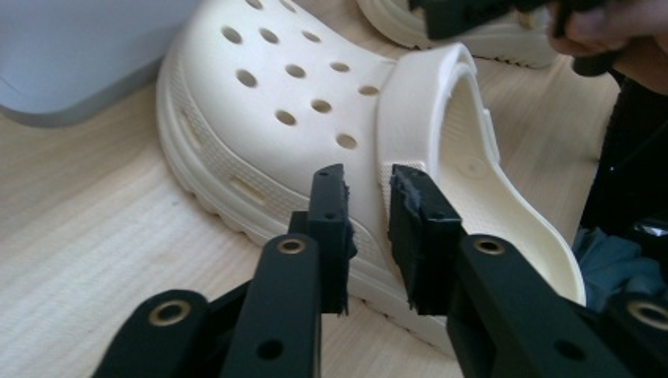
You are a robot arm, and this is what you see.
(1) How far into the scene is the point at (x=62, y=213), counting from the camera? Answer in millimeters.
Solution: approximately 154 mm
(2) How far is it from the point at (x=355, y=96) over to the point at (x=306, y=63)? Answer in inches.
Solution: approximately 1.1 in
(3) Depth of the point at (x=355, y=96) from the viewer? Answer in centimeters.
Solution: approximately 14.5 cm
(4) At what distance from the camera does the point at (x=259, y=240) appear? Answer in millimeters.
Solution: approximately 170 mm
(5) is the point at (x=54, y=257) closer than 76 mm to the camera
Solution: no
